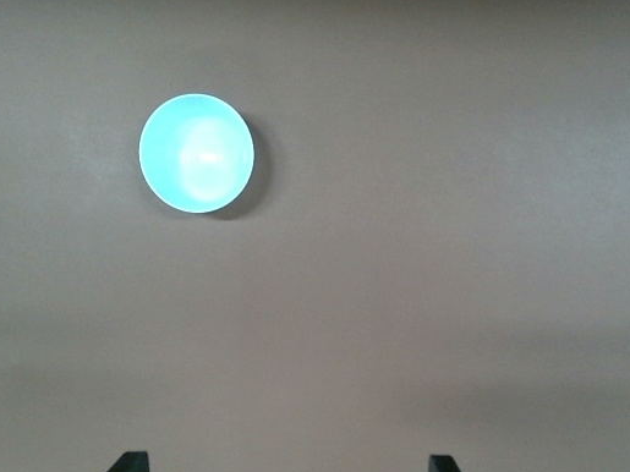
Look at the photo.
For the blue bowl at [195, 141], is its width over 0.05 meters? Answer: yep
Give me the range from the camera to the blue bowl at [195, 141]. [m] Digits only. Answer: 0.521
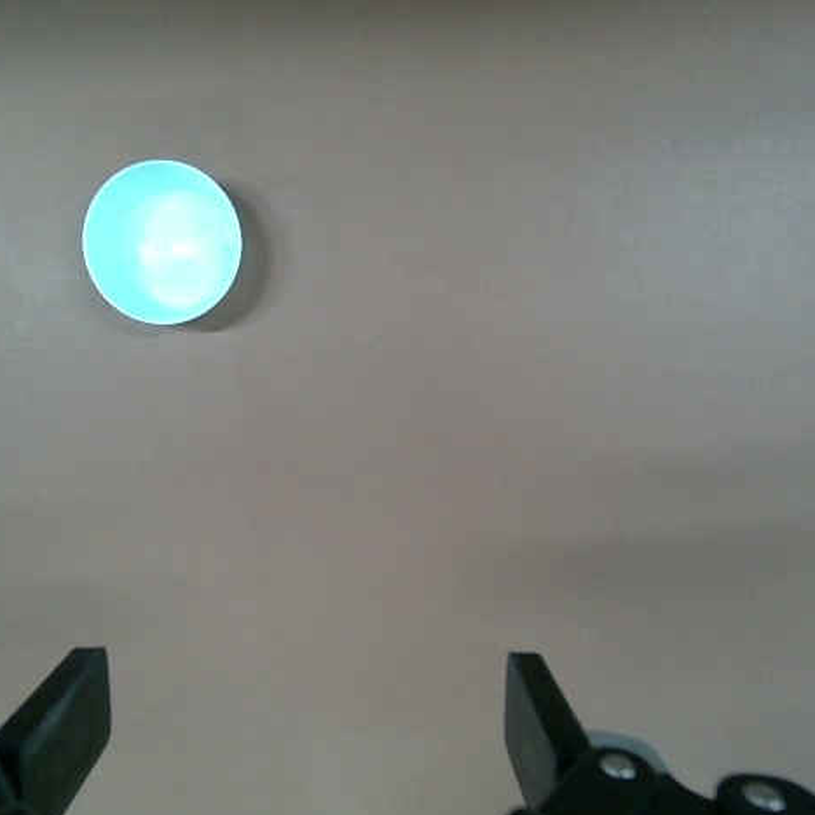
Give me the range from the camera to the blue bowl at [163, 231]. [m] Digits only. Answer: 0.536
